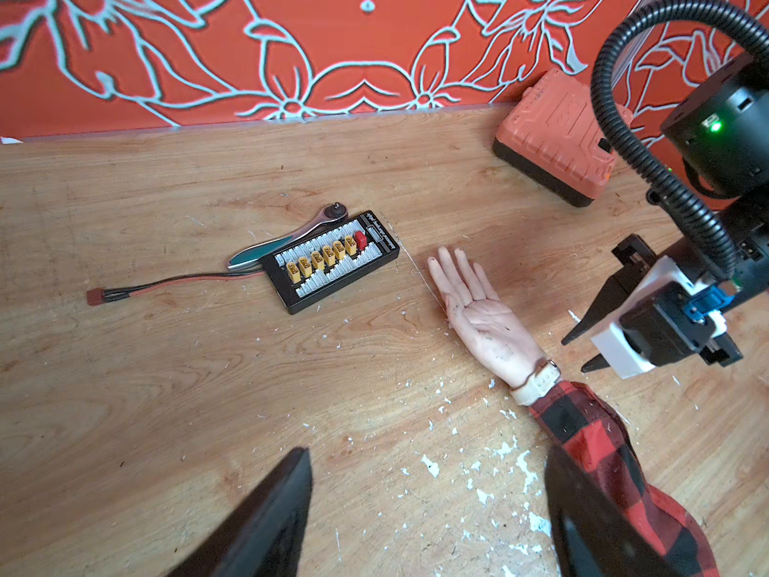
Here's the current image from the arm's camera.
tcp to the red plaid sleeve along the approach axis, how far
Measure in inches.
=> 6.0
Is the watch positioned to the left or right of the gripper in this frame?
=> right
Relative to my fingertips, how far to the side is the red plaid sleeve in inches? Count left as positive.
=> -5.6
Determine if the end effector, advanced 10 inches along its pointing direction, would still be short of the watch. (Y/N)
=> N.
